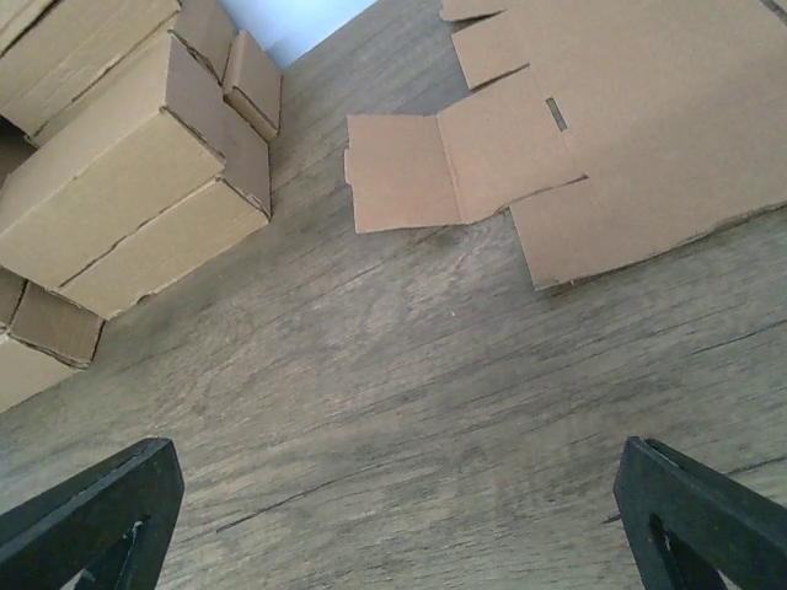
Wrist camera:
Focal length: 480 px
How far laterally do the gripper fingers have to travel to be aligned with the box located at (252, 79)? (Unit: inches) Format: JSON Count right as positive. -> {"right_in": -4.9}
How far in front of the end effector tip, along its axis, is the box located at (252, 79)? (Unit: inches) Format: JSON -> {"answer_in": 14.5}
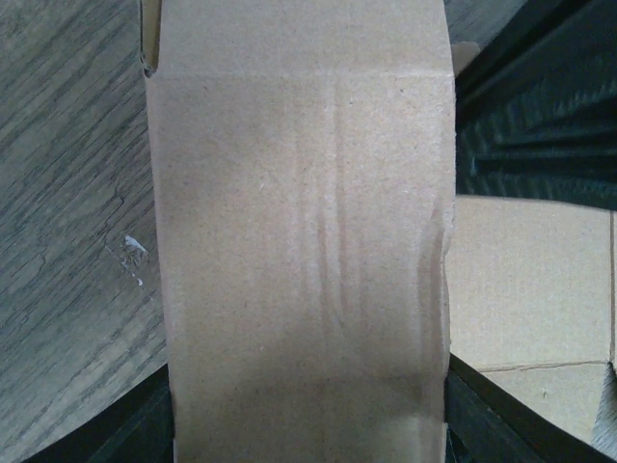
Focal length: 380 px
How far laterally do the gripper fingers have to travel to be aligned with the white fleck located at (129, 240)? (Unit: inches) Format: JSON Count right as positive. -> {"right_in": -3.3}
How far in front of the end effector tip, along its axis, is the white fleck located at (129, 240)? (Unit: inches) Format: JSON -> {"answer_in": 3.2}
